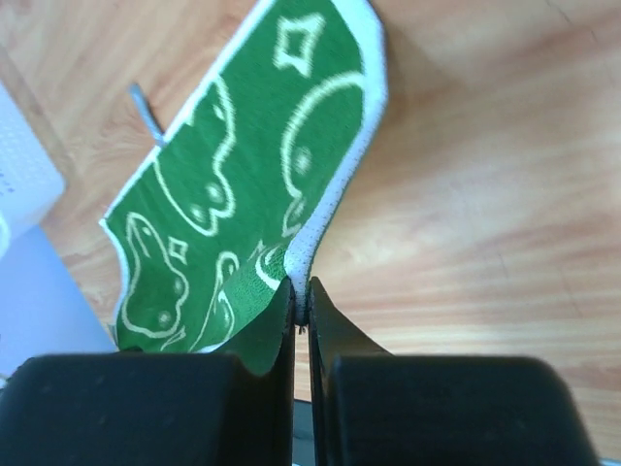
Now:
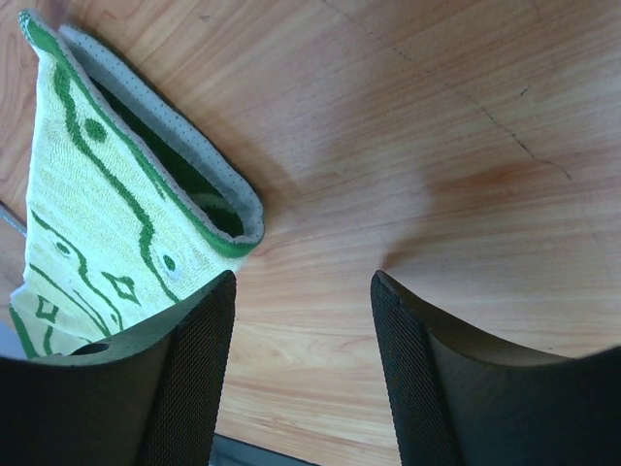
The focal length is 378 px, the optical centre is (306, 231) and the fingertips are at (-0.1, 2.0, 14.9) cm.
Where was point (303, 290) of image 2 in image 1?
[389, 174]
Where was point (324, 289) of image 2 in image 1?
[407, 169]
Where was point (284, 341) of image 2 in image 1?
[359, 239]
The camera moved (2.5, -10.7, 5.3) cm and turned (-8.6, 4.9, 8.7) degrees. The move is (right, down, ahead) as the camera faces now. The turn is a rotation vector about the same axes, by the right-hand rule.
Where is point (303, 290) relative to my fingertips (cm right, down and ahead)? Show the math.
Same point in image 1: (389, 174)
Lens distortion: small
Corrected for the turn = (389, 174) rotated by (8.6, -4.9, -8.7) degrees = (344, 106)
Shift in y = 106 - 290 = -184 px
Pixels from centre = 106 - 231 = -125 px
Depth = (focal length × move down - pixels from centre × move ahead) / shift = (378 × (-10.7) - (-125) × 5.3) / (-184) = (-4044.6 - (-662.5)) / (-184) = -3382.1 / (-184) = 18.4 cm
Right of the camera = (x - centre x) × depth / focal length = (303 - 306) × 18.4 / 378 = -0.1 cm
Down from the camera = (y - centre y) × depth / focal length = (290 - 231) × 18.4 / 378 = 2.9 cm
From the fingertips = (right, down, depth) - fingertips = (-0.1, 2.9, 18.4) - (-0.1, 2.0, 14.9) = (0.0, 0.9, 3.5) cm
Is that point where the fingertips would close? no
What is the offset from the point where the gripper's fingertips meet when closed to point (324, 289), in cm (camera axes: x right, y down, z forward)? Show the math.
Same point in image 1: (407, 169)
Lens distortion: small
Corrected for the turn = (407, 169) rotated by (8.6, -4.9, -8.7) degrees = (361, 98)
Shift in y = 98 - 289 = -191 px
Pixels from centre = 98 - 231 = -133 px
Depth = (focal length × move down - pixels from centre × move ahead) / shift = (378 × (-10.7) - (-133) × 5.3) / (-191) = (-4044.6 - (-704.9)) / (-191) = -3339.7 / (-191) = 17.5 cm
Right of the camera = (x - centre x) × depth / focal length = (324 - 306) × 17.5 / 378 = 0.8 cm
Down from the camera = (y - centre y) × depth / focal length = (289 - 231) × 17.5 / 378 = 2.7 cm
From the fingertips = (right, down, depth) - fingertips = (0.8, 2.7, 17.5) - (-0.1, 2.0, 14.9) = (0.9, 0.7, 2.6) cm
Is that point where the fingertips would close? no
